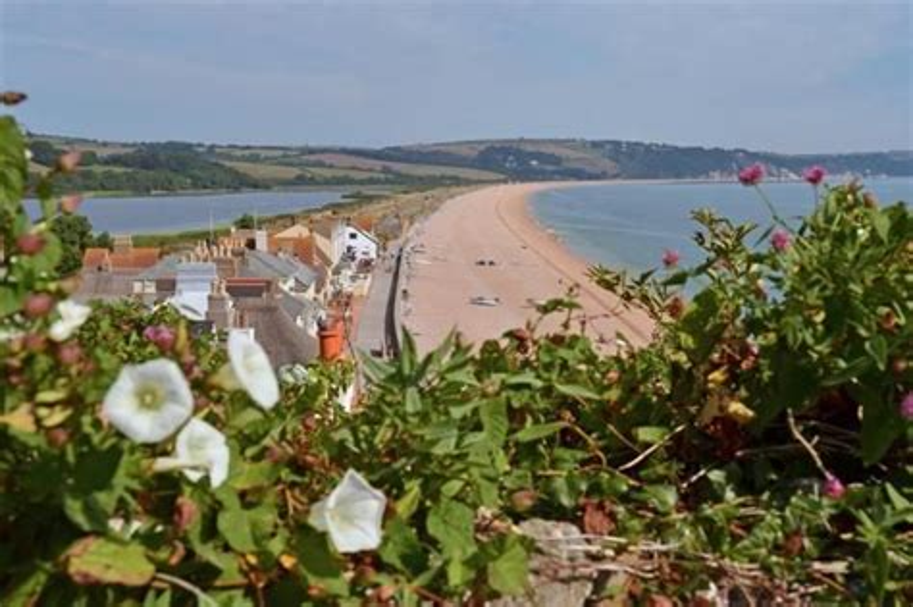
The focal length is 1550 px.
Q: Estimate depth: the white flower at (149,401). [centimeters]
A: Somewhere near 114.8 centimeters.
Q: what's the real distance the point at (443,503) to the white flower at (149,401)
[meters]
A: Just about 0.231 meters.
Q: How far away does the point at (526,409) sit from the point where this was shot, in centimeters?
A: It's about 117.6 centimeters away.
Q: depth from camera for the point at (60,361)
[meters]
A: 1.149 meters.
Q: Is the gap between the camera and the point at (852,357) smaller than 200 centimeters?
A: yes
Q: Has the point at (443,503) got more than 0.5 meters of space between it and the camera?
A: yes
